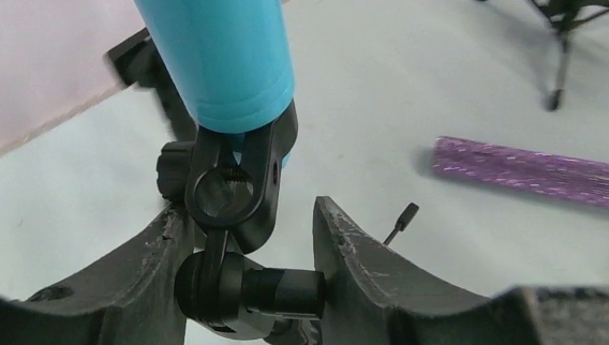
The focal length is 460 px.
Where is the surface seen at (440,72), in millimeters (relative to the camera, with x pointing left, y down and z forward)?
(-159, -119, 555)

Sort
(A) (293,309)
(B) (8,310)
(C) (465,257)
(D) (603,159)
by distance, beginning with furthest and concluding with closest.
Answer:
(D) (603,159) → (C) (465,257) → (A) (293,309) → (B) (8,310)

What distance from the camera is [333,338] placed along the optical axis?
4.20 inches

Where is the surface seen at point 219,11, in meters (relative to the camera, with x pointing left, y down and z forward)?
(0.017, -0.033, 0.091)

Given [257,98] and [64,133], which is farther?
[64,133]

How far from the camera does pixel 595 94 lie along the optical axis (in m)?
0.525

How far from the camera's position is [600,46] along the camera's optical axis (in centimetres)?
55.9

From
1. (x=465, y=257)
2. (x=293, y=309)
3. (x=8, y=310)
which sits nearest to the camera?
(x=8, y=310)

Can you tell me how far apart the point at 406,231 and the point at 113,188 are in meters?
0.315

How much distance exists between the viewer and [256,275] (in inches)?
4.37

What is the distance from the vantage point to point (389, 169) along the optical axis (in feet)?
1.612

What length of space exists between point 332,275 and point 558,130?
18.90 inches

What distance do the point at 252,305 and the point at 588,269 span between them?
1.364ft

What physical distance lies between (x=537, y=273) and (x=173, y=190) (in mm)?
399

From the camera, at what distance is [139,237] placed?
0.103 metres

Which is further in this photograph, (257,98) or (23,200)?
(23,200)

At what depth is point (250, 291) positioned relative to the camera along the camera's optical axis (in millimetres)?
109

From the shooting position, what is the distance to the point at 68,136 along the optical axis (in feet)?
1.769

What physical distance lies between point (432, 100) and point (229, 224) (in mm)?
463

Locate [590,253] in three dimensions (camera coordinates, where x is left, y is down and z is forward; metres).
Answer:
(-0.253, 0.071, 0.437)

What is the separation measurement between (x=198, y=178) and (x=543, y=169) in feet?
1.333

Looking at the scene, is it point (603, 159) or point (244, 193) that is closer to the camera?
point (244, 193)

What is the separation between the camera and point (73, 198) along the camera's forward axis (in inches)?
19.46
